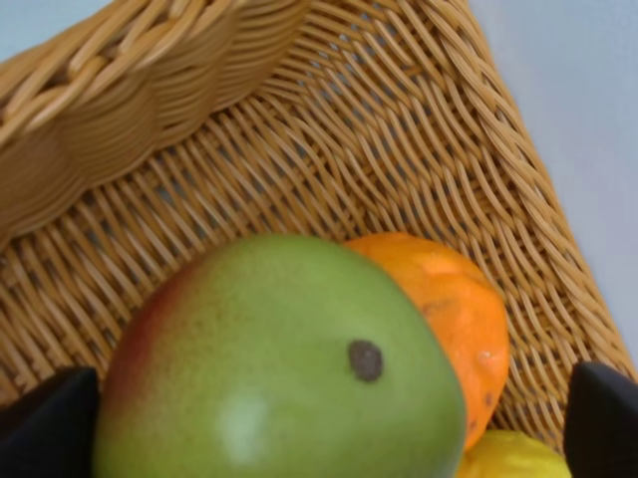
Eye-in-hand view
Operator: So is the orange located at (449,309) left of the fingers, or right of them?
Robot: right
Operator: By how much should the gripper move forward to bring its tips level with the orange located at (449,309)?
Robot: roughly 63 millimeters
